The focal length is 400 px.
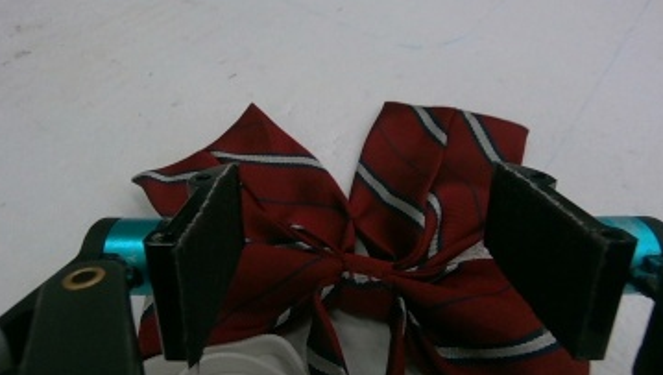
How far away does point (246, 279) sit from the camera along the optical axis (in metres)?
0.103

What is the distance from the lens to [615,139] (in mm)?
173

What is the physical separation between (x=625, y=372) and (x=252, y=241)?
0.365 ft

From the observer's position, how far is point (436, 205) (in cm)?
13.1

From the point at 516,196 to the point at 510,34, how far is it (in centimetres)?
17.7

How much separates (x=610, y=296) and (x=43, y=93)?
24.2cm

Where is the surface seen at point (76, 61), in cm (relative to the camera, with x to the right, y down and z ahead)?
(-14.1, -7.0, 21.6)

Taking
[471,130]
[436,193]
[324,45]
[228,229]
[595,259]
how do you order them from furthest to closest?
[324,45] → [471,130] → [436,193] → [228,229] → [595,259]

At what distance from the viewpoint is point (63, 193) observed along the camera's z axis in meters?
0.158

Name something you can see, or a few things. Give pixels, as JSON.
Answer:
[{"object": "red striped bow tie", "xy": [375, 239]}]

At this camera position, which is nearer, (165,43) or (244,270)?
(244,270)

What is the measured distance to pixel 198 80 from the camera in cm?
20.3

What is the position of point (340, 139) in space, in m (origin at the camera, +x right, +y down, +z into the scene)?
(0.004, -0.021, 0.175)

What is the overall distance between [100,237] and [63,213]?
0.101m

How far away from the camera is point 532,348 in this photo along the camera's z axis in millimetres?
92

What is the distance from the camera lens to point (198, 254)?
2.79 inches

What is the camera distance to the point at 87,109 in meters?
0.189

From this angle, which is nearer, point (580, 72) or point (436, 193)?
point (436, 193)
